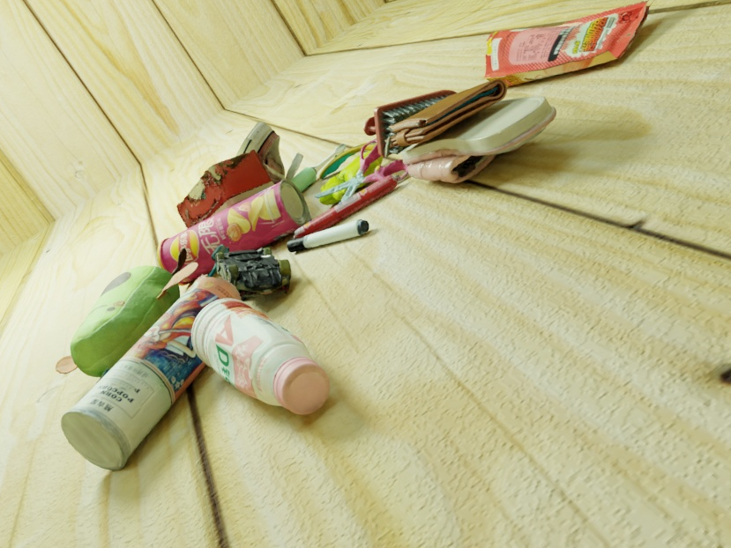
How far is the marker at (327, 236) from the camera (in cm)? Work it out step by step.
Edges: (287, 247), (369, 225)
True size across the line of sight ≈ 9.9 cm
Apparent size = √((369 − 287)² + (247 − 225)²) = 85 px
Focal length ≈ 810 px
Distance = focal length × true size ÷ apparent size = 810 × 9.9 ÷ 85 = 94.3 cm
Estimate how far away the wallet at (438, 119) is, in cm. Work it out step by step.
Edges: (385, 153), (505, 83)
True size across the line of sight ≈ 15.0 cm
Apparent size = √((505 − 385)² + (153 − 83)²) = 139 px
Distance = focal length × true size ÷ apparent size = 810 × 15.0 ÷ 139 = 87.4 cm
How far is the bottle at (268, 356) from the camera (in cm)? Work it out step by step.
Edges: (197, 314), (324, 403)
True size across the line of sight ≈ 13.2 cm
Apparent size = √((324 − 197)² + (403 − 314)²) = 155 px
Distance = focal length × true size ÷ apparent size = 810 × 13.2 ÷ 155 = 69.0 cm
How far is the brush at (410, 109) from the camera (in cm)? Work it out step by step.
Edges: (448, 90), (385, 157)
True size across the line of sight ≈ 11.9 cm
Apparent size = √((448 − 385)² + (157 − 90)²) = 92 px
Distance = focal length × true size ÷ apparent size = 810 × 11.9 ÷ 92 = 104.8 cm
